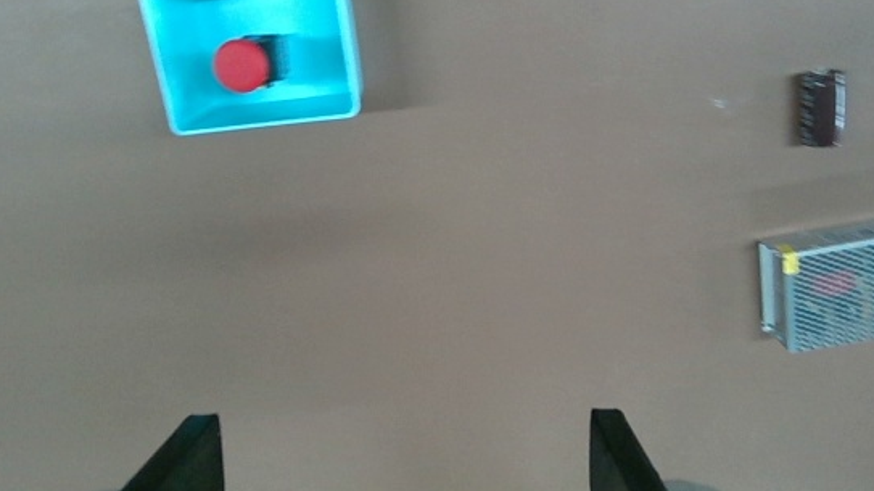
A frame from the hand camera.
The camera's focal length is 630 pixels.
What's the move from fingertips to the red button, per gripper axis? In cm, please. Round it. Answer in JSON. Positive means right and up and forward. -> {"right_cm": -14, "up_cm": 13, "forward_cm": 29}
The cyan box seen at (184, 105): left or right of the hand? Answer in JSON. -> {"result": "left"}
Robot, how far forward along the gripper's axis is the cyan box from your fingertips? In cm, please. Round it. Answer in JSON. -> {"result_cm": 33}
